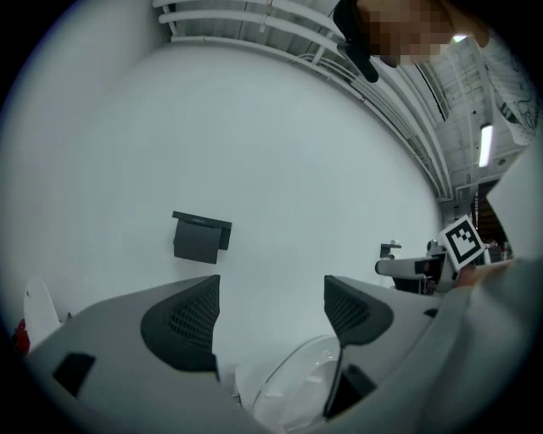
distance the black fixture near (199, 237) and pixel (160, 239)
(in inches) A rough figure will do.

~8 inches

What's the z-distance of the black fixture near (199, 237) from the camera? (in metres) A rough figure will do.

~0.32 metres

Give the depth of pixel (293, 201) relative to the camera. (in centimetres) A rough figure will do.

~54 centimetres

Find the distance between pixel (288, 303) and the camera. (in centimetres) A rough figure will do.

~48 centimetres

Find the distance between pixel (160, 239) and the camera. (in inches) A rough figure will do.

~14 inches

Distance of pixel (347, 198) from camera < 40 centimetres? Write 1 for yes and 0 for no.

0

